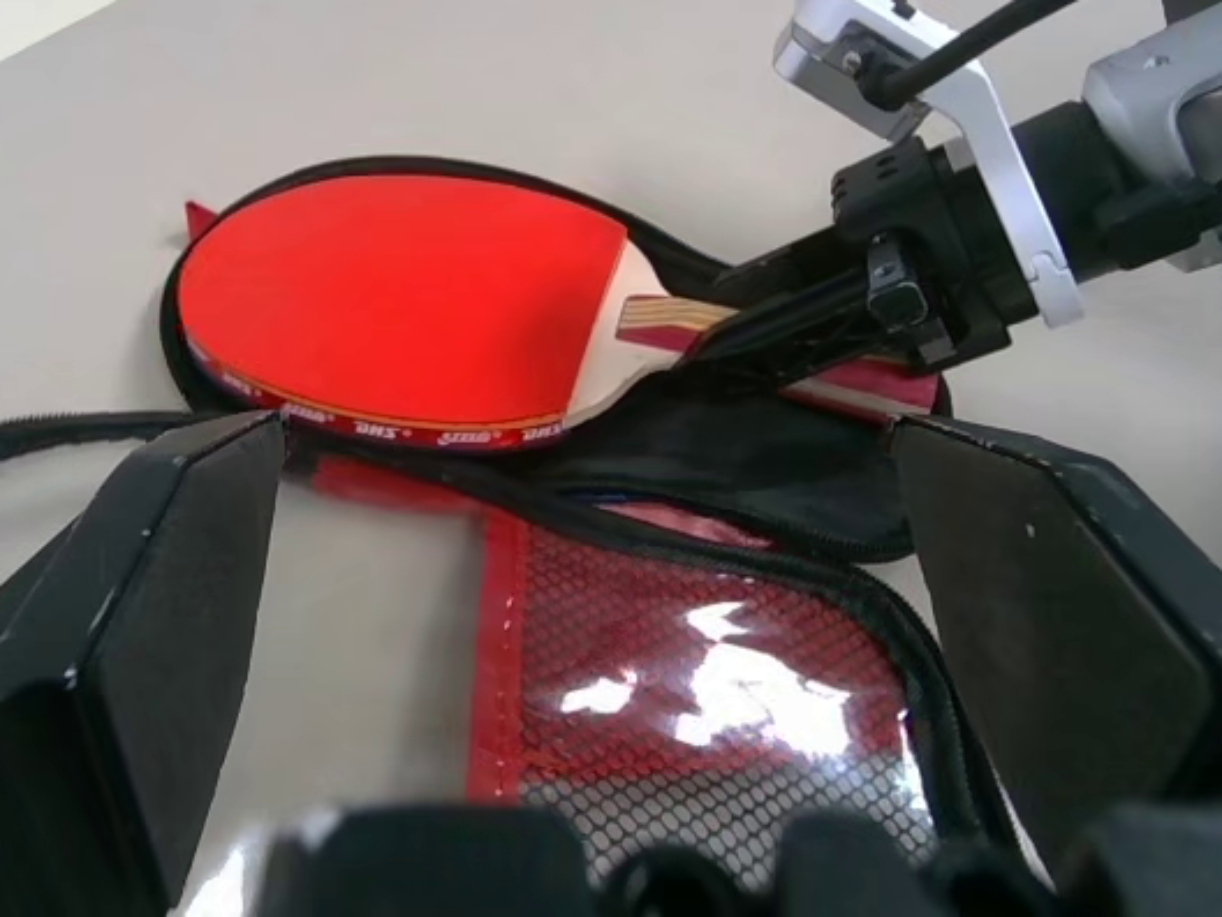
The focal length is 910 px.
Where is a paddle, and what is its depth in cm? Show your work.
Location: (401, 304)
Edges: (179, 287), (699, 334)
Apparent size = sqrt((699 - 179)^2 + (334 - 287)^2) = 522 px
True size ≈ 16.5 cm
Depth = focal length * true size / apparent size = 910 * 16.5 / 522 = 28.8 cm
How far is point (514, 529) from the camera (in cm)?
24.5
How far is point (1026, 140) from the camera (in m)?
0.233
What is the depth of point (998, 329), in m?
0.243
